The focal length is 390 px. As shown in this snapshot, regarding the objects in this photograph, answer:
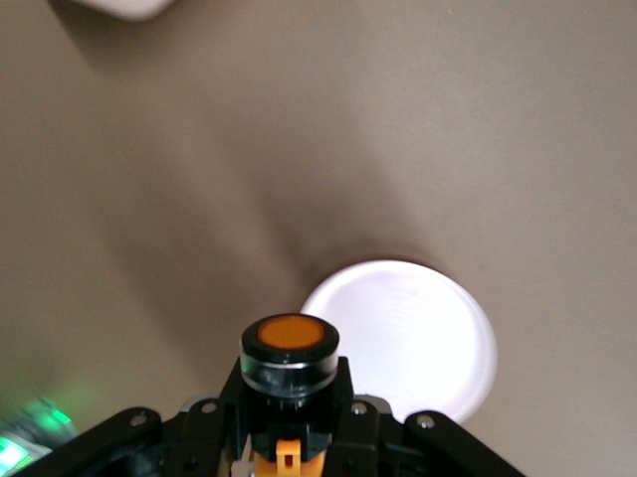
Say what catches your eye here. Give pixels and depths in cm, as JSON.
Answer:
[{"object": "orange switch", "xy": [291, 362], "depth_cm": 12.1}]

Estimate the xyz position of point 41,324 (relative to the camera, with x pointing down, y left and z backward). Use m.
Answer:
(0.105, 0.348, -0.475)

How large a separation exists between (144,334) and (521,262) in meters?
0.409

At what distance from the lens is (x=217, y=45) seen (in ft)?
1.200

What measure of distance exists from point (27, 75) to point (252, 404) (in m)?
0.469

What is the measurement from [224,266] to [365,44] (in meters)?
0.257

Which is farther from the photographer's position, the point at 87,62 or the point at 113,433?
the point at 87,62

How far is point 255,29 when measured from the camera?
14.01 inches

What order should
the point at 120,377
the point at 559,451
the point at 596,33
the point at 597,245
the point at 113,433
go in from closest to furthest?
the point at 113,433 < the point at 596,33 < the point at 597,245 < the point at 559,451 < the point at 120,377

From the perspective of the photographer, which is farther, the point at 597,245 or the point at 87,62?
the point at 87,62

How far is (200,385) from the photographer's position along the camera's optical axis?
0.444 meters

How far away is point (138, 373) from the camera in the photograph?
0.459 m

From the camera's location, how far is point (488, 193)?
343 millimetres

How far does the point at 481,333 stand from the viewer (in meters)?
0.359

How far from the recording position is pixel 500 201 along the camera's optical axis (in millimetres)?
342

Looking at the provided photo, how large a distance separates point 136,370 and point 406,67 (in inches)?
17.50

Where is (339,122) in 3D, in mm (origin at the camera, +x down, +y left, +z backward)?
(-109, -18, -357)

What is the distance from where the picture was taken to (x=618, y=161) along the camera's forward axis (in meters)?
0.318
